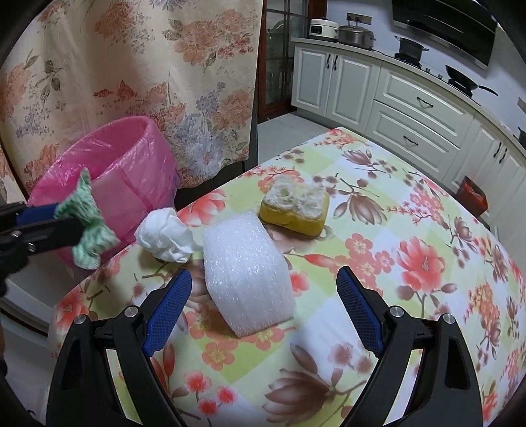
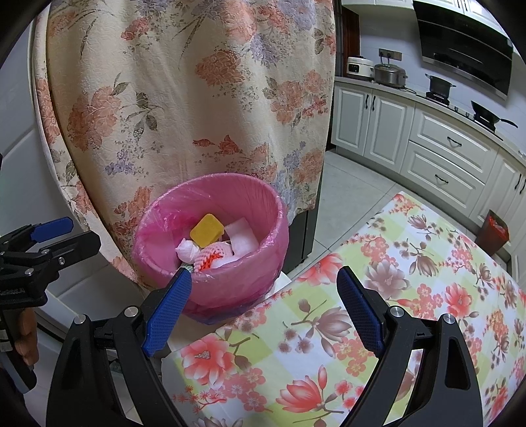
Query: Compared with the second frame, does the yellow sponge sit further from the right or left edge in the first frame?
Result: Left
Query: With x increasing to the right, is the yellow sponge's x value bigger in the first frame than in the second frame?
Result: Yes
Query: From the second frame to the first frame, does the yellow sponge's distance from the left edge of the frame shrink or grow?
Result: Grow
